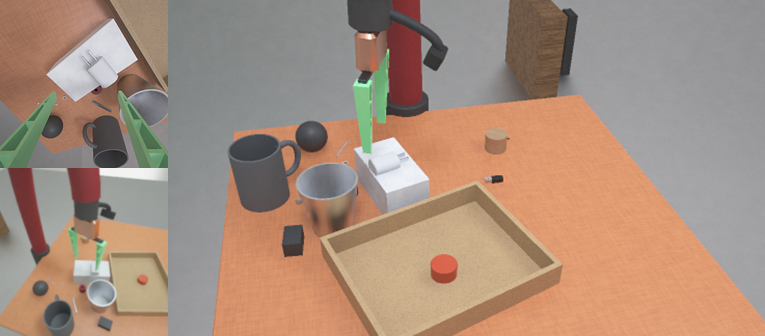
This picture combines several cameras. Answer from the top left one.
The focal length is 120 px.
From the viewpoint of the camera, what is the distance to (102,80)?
176 millimetres

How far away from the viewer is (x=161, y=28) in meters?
0.211

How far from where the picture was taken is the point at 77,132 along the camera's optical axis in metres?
0.357

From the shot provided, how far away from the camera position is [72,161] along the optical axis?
2088 millimetres

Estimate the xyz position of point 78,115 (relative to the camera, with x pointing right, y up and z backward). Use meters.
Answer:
(-0.014, -0.086, -0.324)

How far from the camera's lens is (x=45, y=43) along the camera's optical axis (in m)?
0.239

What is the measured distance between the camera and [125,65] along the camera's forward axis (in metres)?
0.186

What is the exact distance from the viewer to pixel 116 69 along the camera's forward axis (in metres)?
0.190

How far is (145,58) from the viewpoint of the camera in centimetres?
20.5

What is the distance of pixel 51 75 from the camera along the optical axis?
0.200 metres

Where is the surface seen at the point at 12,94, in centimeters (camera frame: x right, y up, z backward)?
(-17.2, -2.7, -29.9)

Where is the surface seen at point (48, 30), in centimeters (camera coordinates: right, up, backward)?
(-6.5, 9.9, -22.7)

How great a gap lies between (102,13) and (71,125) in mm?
286
